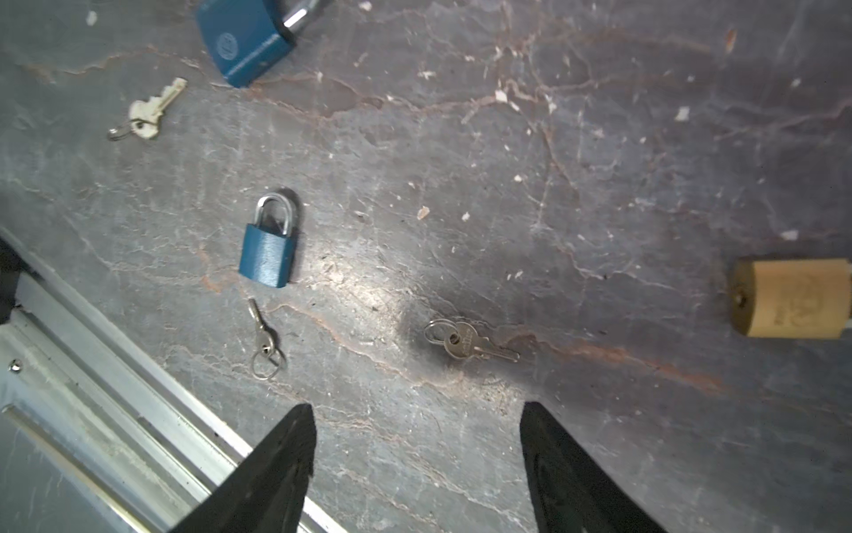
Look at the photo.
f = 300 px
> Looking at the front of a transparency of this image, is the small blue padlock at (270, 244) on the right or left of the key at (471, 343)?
left
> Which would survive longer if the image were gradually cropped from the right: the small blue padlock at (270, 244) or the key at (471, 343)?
the small blue padlock
